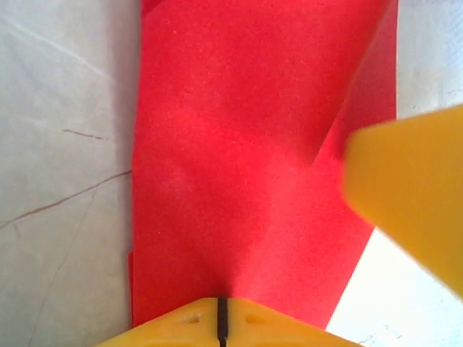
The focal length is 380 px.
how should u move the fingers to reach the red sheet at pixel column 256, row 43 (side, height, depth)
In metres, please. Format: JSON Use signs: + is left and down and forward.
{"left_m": -0.007, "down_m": -0.062, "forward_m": 0.018}
